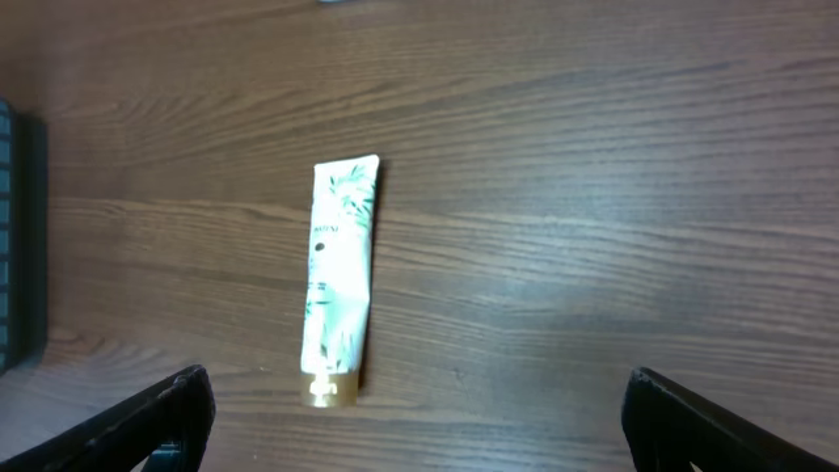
Is the fingertip distance to the tube seen at 345,177 shorter than 19 in?
(a) No
(b) Yes

(b) Yes

